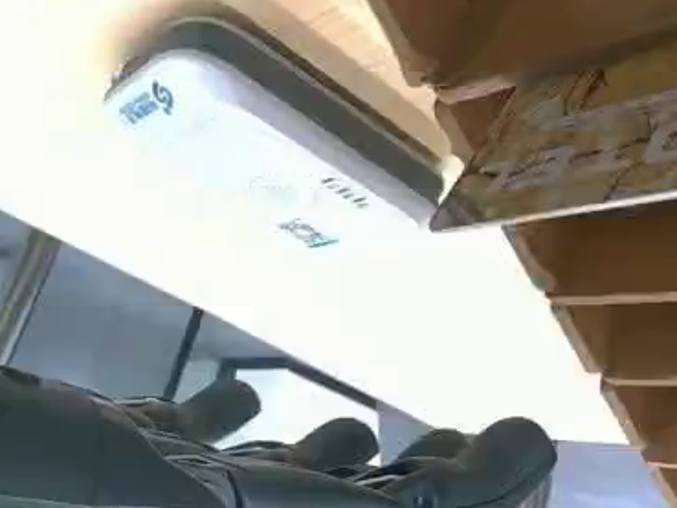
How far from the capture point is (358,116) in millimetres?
297

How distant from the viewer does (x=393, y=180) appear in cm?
30.3

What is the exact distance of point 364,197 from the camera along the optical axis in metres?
0.31

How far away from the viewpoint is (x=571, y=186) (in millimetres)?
100

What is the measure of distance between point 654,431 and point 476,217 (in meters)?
0.11

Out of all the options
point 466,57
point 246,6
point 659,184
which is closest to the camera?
point 659,184

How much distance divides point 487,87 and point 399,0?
22mm

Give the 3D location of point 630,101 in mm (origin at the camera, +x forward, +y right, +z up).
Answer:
(108, 40, 21)

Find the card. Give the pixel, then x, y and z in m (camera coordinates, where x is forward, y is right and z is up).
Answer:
[666, 120], at (0.099, 0.041, 0.017)

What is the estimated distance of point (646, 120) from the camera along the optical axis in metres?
0.10

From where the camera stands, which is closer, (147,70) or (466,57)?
(466,57)

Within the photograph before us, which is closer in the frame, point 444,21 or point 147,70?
point 444,21

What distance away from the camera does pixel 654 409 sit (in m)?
0.19

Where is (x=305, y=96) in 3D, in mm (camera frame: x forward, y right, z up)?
(282, -12, 56)

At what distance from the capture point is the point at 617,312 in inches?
7.10

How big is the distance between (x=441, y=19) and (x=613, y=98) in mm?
46

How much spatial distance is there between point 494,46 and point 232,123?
0.16 meters

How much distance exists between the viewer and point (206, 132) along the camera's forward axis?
292mm
